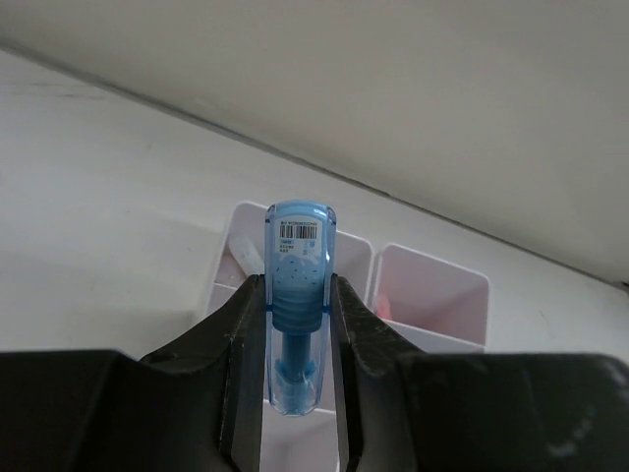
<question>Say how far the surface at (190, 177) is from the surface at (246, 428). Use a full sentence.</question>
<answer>The surface at (246, 428) lies at a distance from the surface at (190, 177) of about 35.4 centimetres.</answer>
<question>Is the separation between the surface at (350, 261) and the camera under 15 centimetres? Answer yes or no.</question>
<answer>No</answer>
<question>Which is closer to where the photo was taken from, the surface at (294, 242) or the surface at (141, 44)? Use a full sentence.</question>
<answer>When the surface at (294, 242) and the surface at (141, 44) are compared by distance to the camera, the closer is the surface at (294, 242).</answer>
